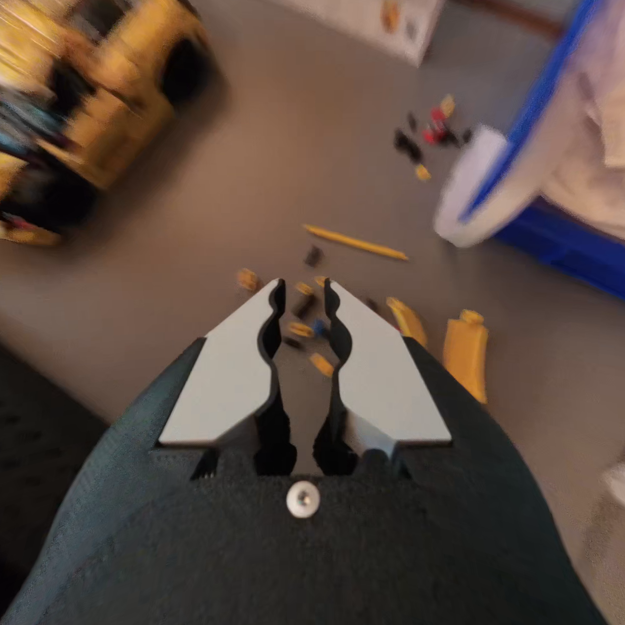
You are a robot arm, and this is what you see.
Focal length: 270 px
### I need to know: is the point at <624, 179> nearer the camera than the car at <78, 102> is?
yes

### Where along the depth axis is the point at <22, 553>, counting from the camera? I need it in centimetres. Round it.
19 centimetres, roughly.

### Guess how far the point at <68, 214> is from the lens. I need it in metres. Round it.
0.24 metres, roughly.

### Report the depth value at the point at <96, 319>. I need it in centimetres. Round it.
The point at <96, 319> sits about 23 centimetres away.

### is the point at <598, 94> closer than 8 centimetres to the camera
no

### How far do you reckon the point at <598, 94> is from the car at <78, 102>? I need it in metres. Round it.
About 0.38 metres, straight-line.

